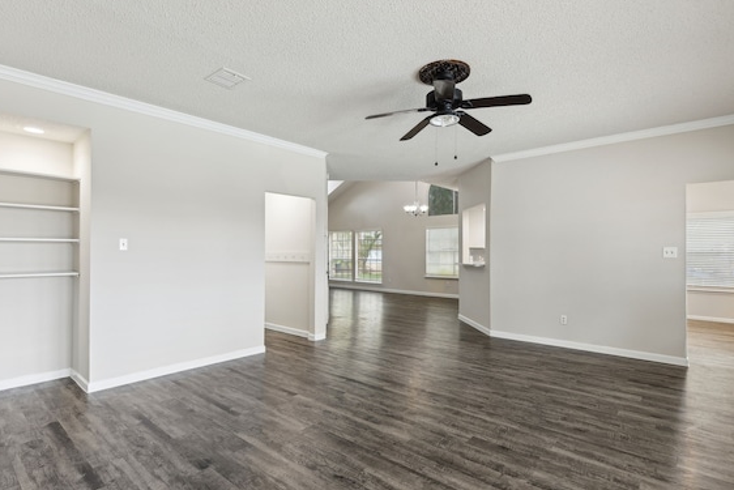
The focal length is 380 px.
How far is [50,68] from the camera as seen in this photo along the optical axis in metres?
2.84

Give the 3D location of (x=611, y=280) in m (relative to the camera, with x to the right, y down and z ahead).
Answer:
(2.99, 0.43, 4.72)

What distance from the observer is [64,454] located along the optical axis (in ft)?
7.49

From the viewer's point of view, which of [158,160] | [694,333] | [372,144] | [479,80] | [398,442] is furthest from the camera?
[694,333]

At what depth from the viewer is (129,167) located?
3.53 metres

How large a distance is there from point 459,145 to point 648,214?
2351mm

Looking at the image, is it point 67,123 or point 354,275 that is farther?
point 354,275

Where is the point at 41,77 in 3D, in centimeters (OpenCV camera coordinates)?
(-260, -133, 297)

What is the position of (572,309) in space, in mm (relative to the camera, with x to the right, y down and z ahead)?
(2667, 832, 4993)

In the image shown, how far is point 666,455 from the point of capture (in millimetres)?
2361

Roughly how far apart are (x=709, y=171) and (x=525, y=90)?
255 centimetres

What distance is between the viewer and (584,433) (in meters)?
2.65

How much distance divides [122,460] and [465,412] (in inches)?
92.5

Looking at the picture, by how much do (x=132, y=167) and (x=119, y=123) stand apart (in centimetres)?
41

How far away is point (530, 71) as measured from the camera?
2.94 meters

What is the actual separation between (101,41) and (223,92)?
959mm

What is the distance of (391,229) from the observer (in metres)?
11.7

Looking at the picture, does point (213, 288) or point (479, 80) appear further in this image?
point (213, 288)

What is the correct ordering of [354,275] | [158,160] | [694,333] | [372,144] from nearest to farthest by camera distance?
[158,160], [372,144], [694,333], [354,275]

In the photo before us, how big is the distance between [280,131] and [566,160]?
3.69 m

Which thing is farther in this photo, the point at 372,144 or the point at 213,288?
the point at 372,144

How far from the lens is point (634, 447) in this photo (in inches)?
96.5

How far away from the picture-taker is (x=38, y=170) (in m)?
3.63
